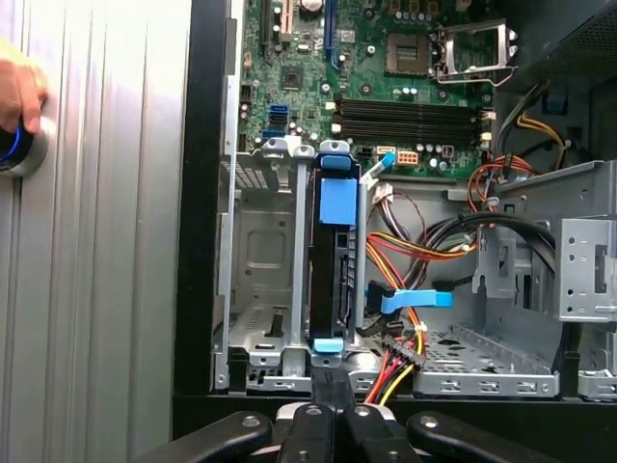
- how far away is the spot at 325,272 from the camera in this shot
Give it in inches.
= 8.8
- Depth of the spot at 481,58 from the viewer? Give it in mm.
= 368
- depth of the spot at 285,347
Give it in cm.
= 21.9
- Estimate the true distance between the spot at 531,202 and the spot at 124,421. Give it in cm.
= 42.0
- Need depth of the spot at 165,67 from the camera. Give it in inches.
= 14.8
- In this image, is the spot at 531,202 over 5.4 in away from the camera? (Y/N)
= Y
